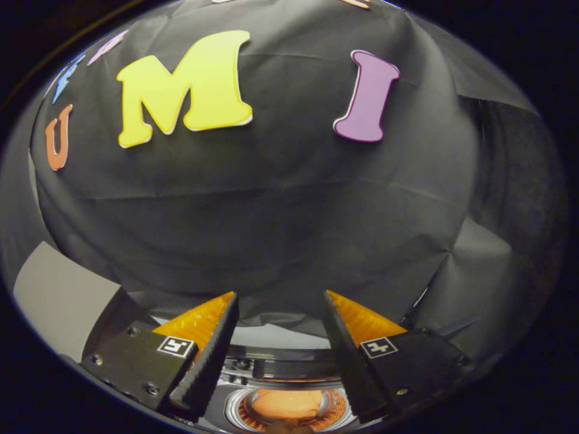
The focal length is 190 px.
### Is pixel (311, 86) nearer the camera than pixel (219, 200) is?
yes

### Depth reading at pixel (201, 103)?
0.318 meters

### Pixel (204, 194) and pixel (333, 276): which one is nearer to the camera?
pixel (204, 194)

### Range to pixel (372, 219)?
0.528 meters

